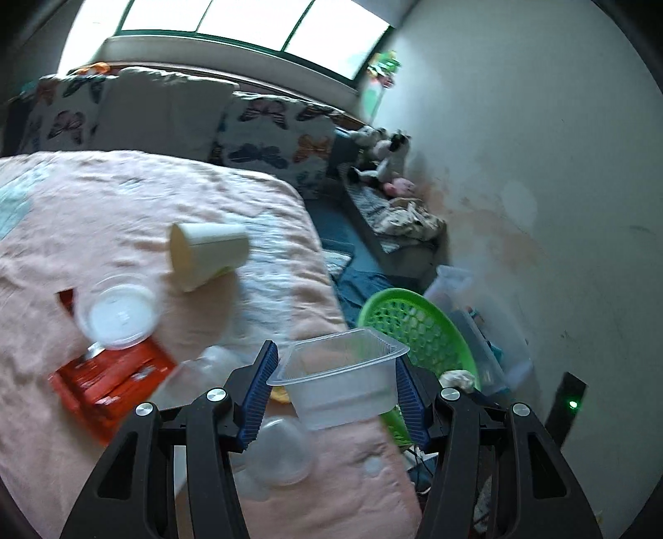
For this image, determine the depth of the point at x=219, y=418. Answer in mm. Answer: I'd say 66 millimetres.
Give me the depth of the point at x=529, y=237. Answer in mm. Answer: Roughly 724 millimetres.
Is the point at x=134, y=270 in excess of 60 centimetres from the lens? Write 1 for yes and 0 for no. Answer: 0
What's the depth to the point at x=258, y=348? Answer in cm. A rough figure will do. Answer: The camera is 25 centimetres from the point at x=258, y=348.
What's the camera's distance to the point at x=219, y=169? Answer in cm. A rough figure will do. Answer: Estimated at 44 centimetres.
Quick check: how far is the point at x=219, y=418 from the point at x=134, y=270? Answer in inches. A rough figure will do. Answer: Estimated: 10 inches.
